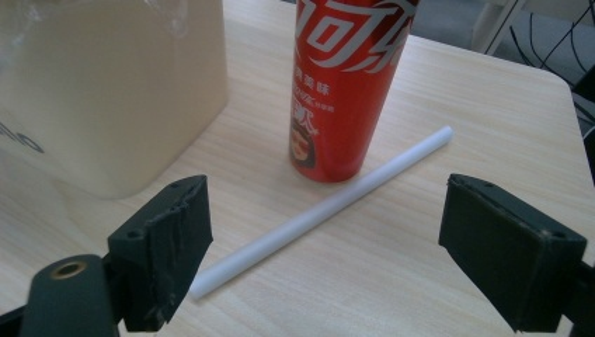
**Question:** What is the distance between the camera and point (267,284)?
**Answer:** 0.175 metres

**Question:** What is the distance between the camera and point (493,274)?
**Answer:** 0.075 metres

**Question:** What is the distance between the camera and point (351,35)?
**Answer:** 0.131 metres

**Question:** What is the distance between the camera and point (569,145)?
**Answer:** 0.266 metres

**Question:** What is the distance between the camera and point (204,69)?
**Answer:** 0.214 metres

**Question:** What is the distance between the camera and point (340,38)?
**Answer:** 0.134 metres

